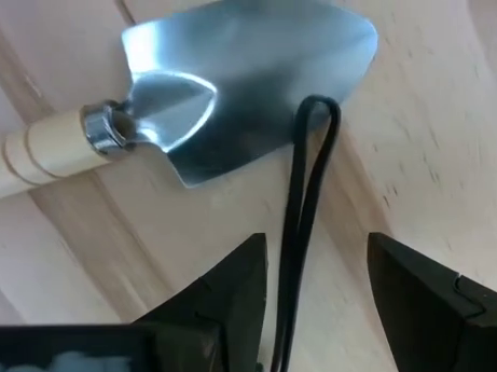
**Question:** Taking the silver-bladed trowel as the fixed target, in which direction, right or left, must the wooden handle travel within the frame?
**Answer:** Right

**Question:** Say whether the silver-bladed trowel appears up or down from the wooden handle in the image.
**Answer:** Up

